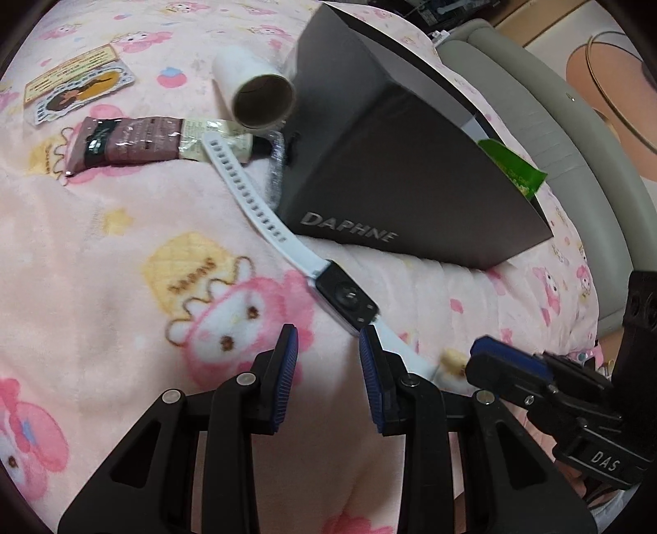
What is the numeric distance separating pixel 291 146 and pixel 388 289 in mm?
109

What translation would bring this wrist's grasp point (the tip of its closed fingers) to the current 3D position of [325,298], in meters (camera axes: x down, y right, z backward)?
(-0.018, -0.001, -0.005)

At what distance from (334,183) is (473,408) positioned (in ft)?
0.37

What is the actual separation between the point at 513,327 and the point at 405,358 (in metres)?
0.17

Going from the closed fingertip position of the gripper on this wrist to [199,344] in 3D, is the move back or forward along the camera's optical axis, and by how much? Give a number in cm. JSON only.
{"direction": "back", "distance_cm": 3.7}

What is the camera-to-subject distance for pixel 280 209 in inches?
5.65

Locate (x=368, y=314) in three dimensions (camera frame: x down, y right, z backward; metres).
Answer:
(0.026, 0.023, -0.135)

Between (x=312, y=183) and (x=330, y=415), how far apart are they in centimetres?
11.6

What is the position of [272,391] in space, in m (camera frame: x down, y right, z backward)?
(0.040, -0.018, -0.073)

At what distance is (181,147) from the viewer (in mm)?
122

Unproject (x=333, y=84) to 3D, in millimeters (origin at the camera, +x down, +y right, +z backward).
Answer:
(-92, 3, -103)

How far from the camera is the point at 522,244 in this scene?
218 mm

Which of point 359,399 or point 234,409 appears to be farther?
point 359,399

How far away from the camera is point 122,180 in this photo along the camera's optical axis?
0.321ft

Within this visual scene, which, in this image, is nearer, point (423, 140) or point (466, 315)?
point (423, 140)

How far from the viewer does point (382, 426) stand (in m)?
0.06

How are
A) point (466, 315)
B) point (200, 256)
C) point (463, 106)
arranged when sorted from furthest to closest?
point (463, 106)
point (466, 315)
point (200, 256)

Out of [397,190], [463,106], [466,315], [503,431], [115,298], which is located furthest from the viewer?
[463,106]

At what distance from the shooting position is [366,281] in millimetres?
157

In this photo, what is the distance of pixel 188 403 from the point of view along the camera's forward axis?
0.07 metres

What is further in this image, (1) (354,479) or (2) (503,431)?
(1) (354,479)

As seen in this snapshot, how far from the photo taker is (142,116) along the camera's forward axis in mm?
114

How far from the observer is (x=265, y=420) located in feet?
0.21

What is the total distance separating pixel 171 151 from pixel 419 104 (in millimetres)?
134

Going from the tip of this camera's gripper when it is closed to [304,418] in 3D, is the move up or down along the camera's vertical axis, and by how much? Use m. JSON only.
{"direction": "down", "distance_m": 0.037}

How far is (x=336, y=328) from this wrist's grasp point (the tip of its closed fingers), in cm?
0.6

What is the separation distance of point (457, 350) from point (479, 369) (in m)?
0.05
